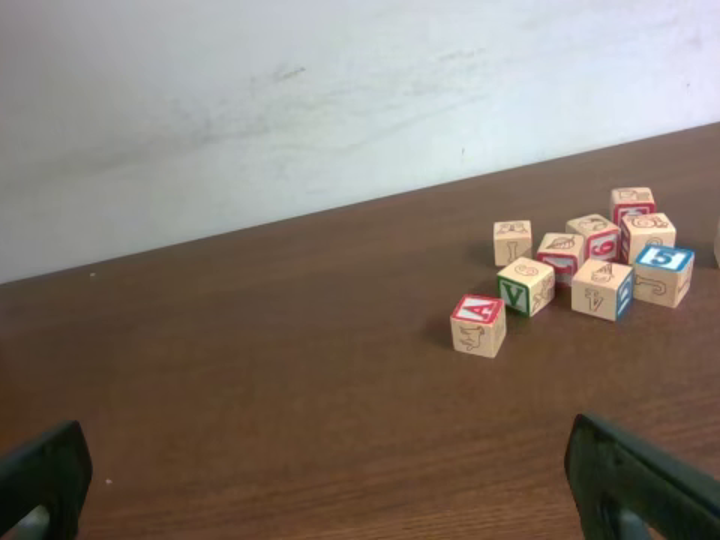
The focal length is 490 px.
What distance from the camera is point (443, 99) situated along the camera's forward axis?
57.6cm

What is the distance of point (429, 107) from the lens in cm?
57.8

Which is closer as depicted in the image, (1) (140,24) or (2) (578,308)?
(2) (578,308)

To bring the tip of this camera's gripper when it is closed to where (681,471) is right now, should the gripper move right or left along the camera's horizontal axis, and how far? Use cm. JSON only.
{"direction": "right", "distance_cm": 5.4}

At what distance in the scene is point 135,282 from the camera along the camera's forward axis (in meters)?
0.564

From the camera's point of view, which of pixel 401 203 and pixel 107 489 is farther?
pixel 401 203

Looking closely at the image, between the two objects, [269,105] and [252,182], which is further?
[252,182]

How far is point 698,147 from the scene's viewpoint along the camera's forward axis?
0.561 m

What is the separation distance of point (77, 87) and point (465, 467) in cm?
56.5

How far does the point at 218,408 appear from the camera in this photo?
13.90 inches

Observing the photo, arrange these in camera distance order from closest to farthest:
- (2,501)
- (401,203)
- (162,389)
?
(2,501) < (162,389) < (401,203)

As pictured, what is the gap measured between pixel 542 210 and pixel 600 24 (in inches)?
8.89

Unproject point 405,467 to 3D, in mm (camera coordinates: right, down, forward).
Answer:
(26, 114, 283)

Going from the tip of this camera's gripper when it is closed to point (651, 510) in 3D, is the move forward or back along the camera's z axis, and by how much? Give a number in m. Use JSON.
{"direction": "back", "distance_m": 0.023}

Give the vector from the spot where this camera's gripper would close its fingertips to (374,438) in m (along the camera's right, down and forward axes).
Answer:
(0.015, 0.071, 0.210)

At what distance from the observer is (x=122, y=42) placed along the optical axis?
1.706 feet

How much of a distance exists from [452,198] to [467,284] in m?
0.181

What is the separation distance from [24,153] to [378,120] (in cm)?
43.5

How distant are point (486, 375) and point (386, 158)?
348 millimetres

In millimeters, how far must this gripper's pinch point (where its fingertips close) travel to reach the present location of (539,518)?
198

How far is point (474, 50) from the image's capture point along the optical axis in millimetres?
551

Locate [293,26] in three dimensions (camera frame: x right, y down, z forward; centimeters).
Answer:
(-7.3, -26.6, 52.5)

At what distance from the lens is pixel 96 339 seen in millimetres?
471

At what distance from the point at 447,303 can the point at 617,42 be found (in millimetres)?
385

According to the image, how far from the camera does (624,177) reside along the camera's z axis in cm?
53.7

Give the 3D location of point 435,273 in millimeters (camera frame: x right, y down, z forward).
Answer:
(68, 3, 450)

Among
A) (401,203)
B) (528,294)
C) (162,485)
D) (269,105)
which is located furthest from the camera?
(401,203)
